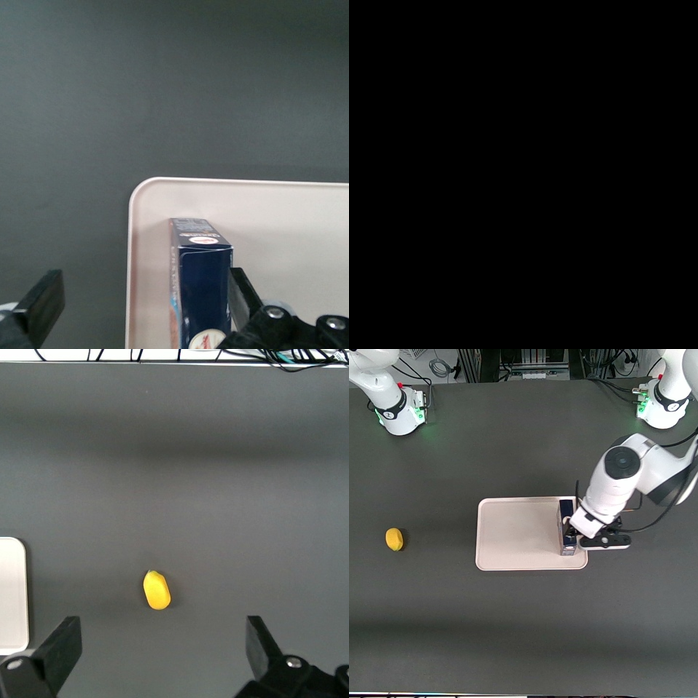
**what's the forward distance to the cookie box near (202, 283) from the fingertips along the gripper's axis
Measure in centimeters.**
2 centimeters.

**Give me the in-plane correction for aiming the gripper at the cookie box near (202, 283). Measure in centimeters.**
Right 4 centimeters; down 2 centimeters.

